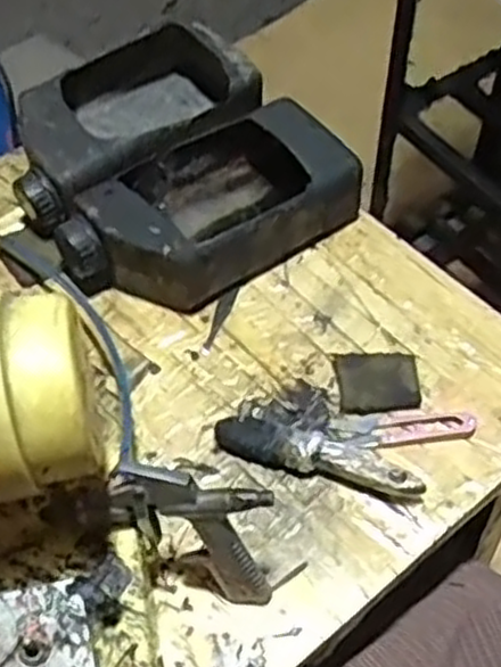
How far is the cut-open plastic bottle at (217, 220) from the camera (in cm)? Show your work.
Opposite edges: (106, 277), (357, 157)
Real span ~ 22.0 cm
Span in the image = sqrt((357 - 106)**2 + (277 - 157)**2) = 278 px
Focal length ~ 820 px
Depth = focal length * real span / span in the image = 820 * 22.0 / 278 = 64.9 cm
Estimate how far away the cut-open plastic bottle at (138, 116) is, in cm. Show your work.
Opposite edges: (17, 198), (246, 56)
Real span ~ 22.7 cm
Span in the image = sqrt((246 - 17)**2 + (198 - 56)**2) = 269 px
Depth = focal length * real span / span in the image = 820 * 22.7 / 269 = 69.2 cm
